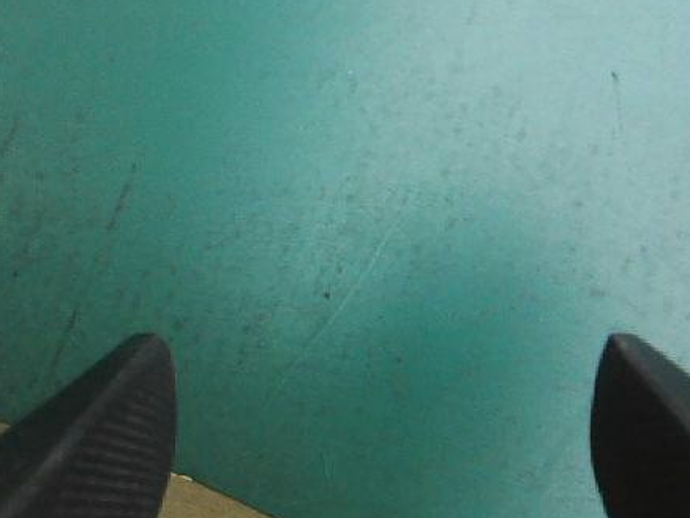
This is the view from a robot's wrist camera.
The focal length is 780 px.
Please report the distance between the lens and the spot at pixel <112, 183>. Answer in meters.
0.27 meters
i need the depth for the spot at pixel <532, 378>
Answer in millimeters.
251 millimeters
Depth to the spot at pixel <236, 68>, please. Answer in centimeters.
26 centimeters
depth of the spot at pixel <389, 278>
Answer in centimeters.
26 centimeters
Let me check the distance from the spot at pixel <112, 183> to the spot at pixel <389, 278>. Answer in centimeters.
10 centimeters
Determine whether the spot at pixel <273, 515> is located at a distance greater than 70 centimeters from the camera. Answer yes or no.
No
